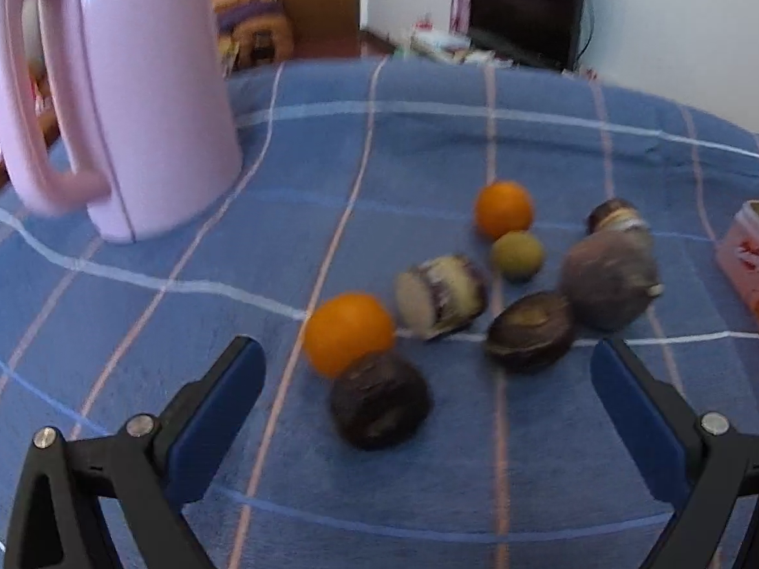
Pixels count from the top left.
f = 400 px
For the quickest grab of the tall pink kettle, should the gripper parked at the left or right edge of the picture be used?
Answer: Left
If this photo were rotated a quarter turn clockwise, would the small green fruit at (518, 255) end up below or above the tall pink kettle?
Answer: Below
